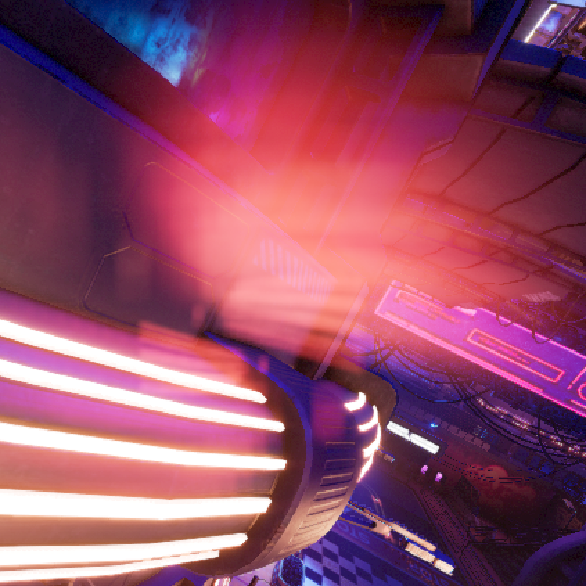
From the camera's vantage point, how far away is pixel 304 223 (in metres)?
3.15

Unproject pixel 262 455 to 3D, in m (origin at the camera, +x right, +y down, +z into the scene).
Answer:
(-0.11, 0.56, 1.46)

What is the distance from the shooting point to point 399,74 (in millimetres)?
2882

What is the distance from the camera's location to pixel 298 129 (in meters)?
2.84

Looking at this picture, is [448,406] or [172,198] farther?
[448,406]

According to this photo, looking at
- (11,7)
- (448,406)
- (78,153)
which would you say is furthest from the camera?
(448,406)

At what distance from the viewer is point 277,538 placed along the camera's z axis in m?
1.50

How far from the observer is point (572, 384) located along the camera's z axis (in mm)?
23314

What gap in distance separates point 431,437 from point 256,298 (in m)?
23.3

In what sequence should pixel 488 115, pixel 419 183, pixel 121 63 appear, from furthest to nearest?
pixel 419 183 > pixel 488 115 > pixel 121 63

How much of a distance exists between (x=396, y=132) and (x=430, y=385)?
44.4m

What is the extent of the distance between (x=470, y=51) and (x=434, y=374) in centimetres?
4594

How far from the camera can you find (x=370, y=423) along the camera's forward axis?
2.63 m

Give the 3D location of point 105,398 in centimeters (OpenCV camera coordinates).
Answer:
(-47, 27, 104)

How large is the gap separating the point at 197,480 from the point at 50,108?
1198mm

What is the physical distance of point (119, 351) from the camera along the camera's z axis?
1329 mm

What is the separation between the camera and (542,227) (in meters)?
7.71

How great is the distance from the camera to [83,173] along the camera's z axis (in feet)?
4.66

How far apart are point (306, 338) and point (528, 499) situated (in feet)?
170

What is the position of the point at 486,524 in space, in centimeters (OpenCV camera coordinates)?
(1816, 2208, 4243)

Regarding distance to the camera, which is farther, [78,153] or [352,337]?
[352,337]

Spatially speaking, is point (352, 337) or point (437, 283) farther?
point (352, 337)

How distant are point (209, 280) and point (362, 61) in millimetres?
1930
